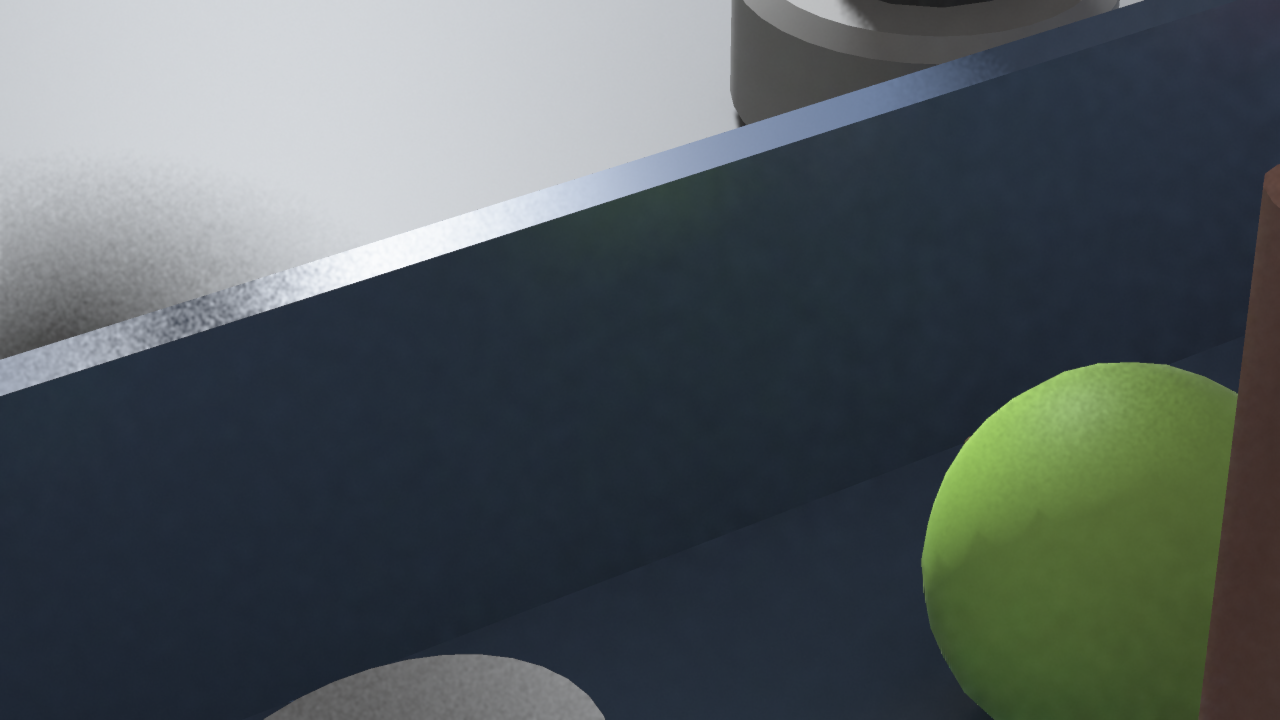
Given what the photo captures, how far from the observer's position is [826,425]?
20.95 inches

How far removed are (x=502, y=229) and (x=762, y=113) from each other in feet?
0.572

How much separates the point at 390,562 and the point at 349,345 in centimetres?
4.2

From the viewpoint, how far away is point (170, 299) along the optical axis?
59.9 cm

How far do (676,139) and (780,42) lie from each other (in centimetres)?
3.7

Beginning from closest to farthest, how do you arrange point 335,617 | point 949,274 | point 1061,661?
1. point 1061,661
2. point 335,617
3. point 949,274

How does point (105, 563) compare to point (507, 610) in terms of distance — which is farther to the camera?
point (507, 610)

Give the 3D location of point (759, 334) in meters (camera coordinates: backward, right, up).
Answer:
(-0.513, 0.019, 0.004)

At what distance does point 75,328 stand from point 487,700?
218 millimetres

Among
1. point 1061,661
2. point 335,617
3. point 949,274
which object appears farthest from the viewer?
point 949,274

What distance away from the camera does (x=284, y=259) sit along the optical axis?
611 millimetres

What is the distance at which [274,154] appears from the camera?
25.43 inches

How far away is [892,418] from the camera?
54.0 centimetres

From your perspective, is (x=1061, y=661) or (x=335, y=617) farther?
(x=335, y=617)

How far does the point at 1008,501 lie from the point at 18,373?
14.2cm

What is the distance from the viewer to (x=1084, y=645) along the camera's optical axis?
1.463 ft

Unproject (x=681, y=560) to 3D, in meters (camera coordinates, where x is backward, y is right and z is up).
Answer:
(-0.525, 0.007, -0.033)

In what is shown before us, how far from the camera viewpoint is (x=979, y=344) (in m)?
0.544

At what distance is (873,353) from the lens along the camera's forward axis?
53.0 cm

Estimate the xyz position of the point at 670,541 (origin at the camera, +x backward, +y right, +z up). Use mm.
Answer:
(-525, 5, -30)

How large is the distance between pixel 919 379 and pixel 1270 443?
0.204 meters

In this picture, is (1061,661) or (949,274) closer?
(1061,661)

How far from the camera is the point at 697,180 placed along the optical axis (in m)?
0.490
